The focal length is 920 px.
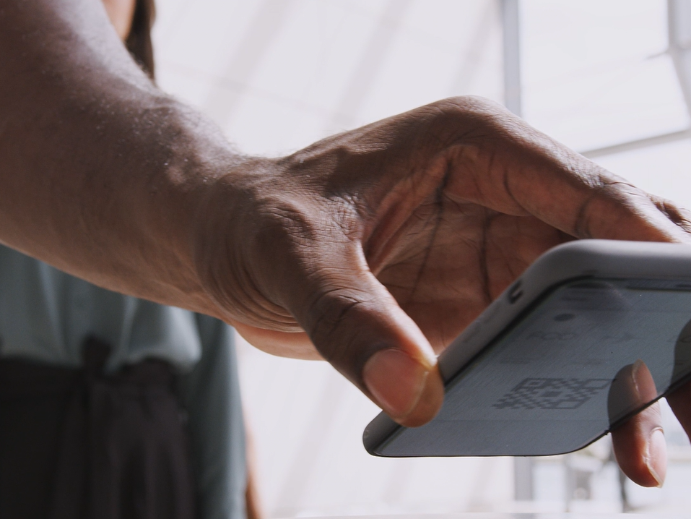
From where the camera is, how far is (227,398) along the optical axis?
5.30 feet

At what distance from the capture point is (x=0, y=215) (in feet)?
1.87

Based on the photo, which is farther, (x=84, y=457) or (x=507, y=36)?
(x=507, y=36)

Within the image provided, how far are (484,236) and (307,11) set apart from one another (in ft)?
16.7

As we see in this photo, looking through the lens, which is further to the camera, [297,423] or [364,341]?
[297,423]

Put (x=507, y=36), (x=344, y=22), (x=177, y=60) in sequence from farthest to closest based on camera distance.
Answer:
(x=507, y=36) → (x=344, y=22) → (x=177, y=60)

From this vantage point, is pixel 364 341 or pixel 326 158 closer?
pixel 364 341

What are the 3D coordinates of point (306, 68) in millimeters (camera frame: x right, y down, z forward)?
(-232, -1126, 5422)

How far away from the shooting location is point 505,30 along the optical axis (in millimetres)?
6823

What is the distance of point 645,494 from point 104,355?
4781 millimetres

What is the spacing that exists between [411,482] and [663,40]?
3.09 metres

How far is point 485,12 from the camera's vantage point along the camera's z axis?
6.63 meters

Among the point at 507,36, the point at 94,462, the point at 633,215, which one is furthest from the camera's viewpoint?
the point at 507,36

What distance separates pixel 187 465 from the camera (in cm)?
152

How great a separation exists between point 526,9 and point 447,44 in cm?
84

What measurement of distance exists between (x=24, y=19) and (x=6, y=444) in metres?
0.96

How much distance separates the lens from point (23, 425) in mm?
1407

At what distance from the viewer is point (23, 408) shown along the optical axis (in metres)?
1.43

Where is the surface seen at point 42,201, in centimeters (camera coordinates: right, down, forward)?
(-18, -3, 53)

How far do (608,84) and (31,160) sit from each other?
18.7 ft

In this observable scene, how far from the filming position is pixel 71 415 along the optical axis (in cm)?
143

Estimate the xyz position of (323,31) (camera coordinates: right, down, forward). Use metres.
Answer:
(-0.14, -1.36, 5.52)

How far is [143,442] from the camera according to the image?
147cm
